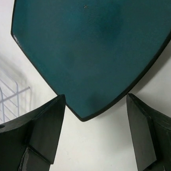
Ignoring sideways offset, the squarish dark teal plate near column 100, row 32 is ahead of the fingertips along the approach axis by 0.049 m.
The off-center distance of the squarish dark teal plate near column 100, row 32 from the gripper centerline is 0.005 m right.
